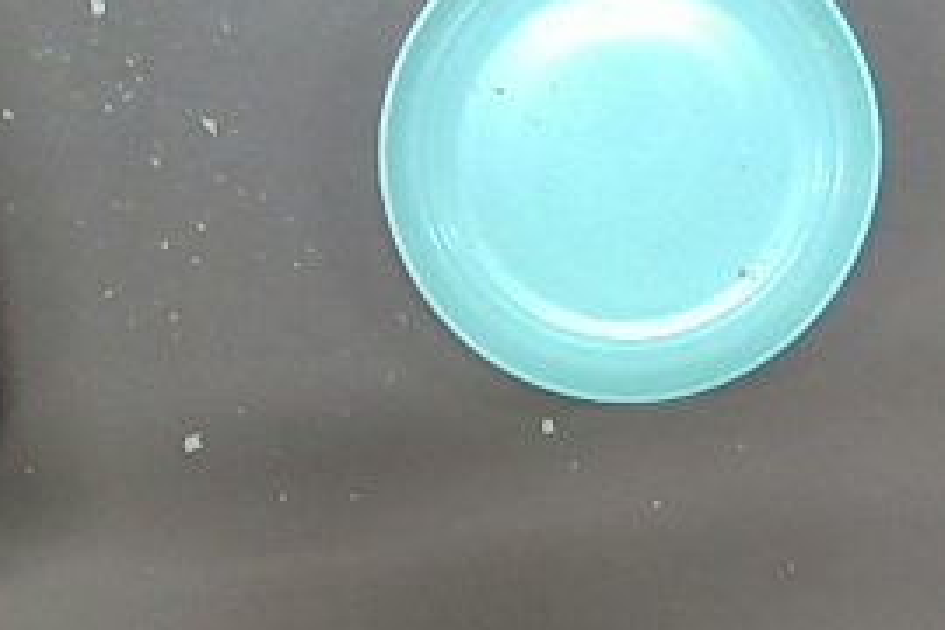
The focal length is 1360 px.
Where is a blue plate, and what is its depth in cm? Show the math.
Location: (628, 110)
Edges: (379, 152), (880, 152)
Size in pixels = 880 − 379 = 501 px
Real size ≈ 19.8 cm
Distance from the camera = focal length × real size / size in pixels = 1360 × 19.8 / 501 = 53.7 cm
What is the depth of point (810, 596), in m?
0.59
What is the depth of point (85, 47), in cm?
54.9
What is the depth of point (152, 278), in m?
0.56
